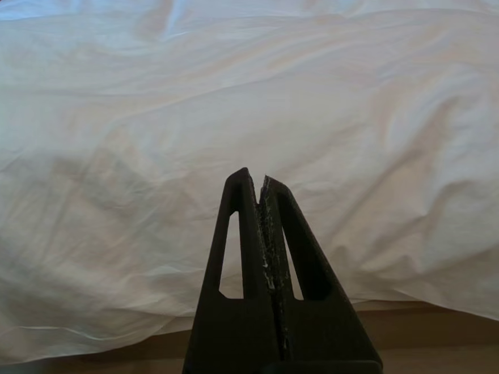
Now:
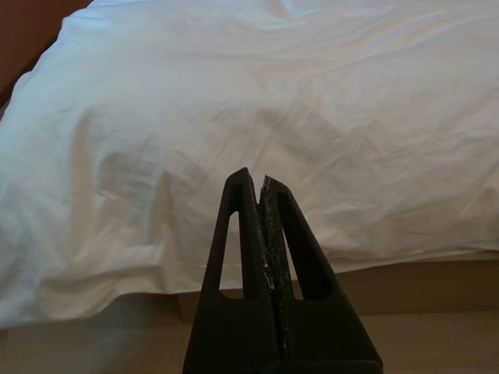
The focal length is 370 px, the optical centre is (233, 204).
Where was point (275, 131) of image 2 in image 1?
[77, 184]
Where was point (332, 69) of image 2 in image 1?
[161, 107]
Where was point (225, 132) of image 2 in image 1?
[18, 185]
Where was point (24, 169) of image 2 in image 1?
out of view
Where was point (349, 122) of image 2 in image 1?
[163, 173]
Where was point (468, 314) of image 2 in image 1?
[393, 351]
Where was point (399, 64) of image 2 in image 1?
[239, 101]
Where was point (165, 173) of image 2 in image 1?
out of view
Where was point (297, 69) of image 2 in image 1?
[123, 107]
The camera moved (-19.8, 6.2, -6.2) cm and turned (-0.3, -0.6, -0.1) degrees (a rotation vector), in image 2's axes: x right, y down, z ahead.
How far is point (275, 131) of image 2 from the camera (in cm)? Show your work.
Same point in image 1: (77, 184)
Lens distortion: small
With the camera's turn undone = (77, 184) rotated by (0.3, 0.6, 0.1) degrees = (82, 182)
Disparity in x = 82 - 275 = -193 px
Pixels from centre = 82 - 233 = -151 px
Depth = (focal length · move right - pixels from centre · move ahead) / disparity = (370 · (-19.8) - (-151) · (-6.2)) / (-193) = (-7326 - 936.2) / (-193) = -8262.2 / (-193) = 42.8 cm
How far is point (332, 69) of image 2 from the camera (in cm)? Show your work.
Same point in image 1: (161, 107)
Lens distortion: small
With the camera's turn undone = (161, 107) rotated by (0.3, 0.6, 0.1) degrees = (165, 105)
Disparity in x = 165 - 332 = -167 px
Pixels from centre = 165 - 233 = -68 px
Depth = (focal length · move right - pixels from centre · move ahead) / disparity = (370 · (-19.8) - (-68) · (-6.2)) / (-167) = (-7326 - 421.6) / (-167) = -7747.6 / (-167) = 46.4 cm
